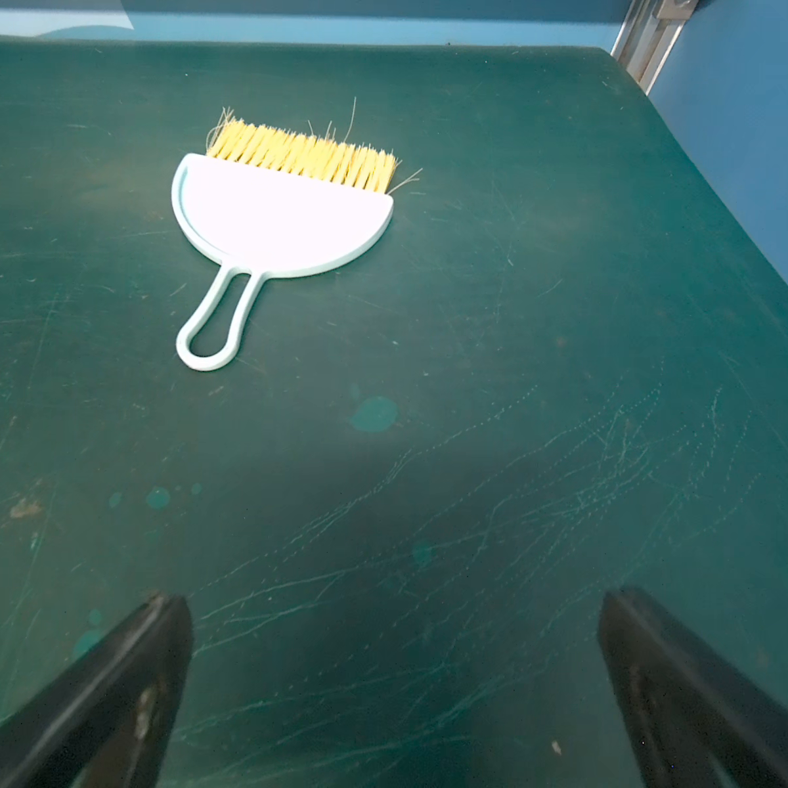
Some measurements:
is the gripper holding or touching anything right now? No, the gripper is open and empty.
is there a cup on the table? no, no cup
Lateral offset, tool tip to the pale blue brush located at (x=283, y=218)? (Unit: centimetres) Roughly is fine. 6 left
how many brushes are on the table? just one
